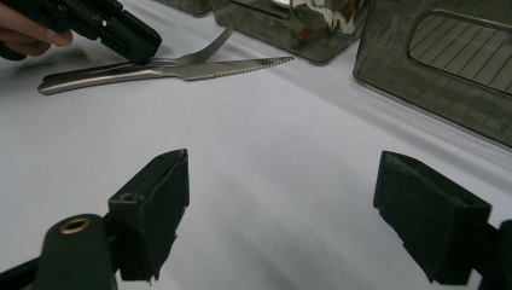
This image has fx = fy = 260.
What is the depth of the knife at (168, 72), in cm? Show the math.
Physical span ≈ 22.7 cm
Opposite edges: (38, 86), (285, 61)
Span in pixels = sqrt((285 - 38)^2 + (86 - 61)^2) = 248 px
Depth = focal length * physical span / span in pixels = 260 * 22.7 / 248 = 23.8 cm
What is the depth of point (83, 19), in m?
0.20
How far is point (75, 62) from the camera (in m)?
0.27
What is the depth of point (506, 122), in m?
0.14
